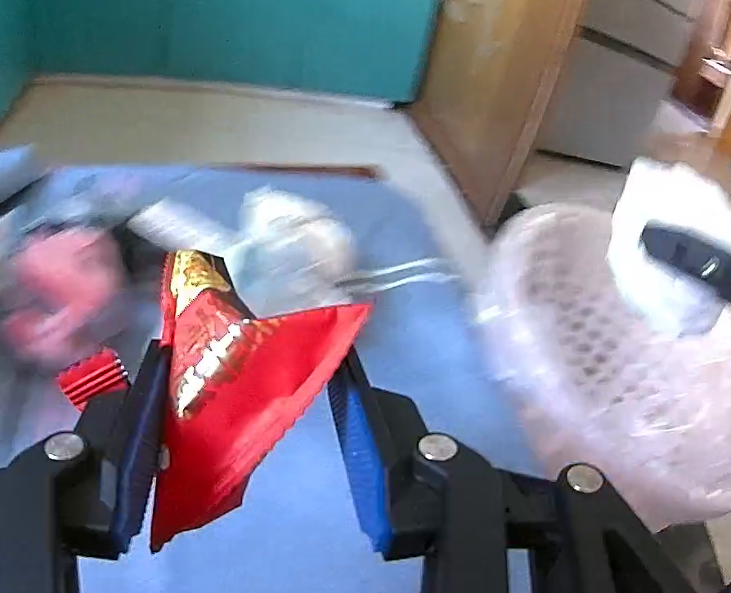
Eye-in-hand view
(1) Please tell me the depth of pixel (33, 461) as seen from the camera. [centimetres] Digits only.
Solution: 6.5
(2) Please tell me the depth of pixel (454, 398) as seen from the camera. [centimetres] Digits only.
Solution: 28.2
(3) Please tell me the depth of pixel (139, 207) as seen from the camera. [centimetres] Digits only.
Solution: 32.6
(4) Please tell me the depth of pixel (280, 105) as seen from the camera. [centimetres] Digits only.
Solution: 152.2
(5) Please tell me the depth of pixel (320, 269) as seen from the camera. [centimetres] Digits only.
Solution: 28.5
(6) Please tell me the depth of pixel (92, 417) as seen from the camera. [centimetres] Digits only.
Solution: 8.1
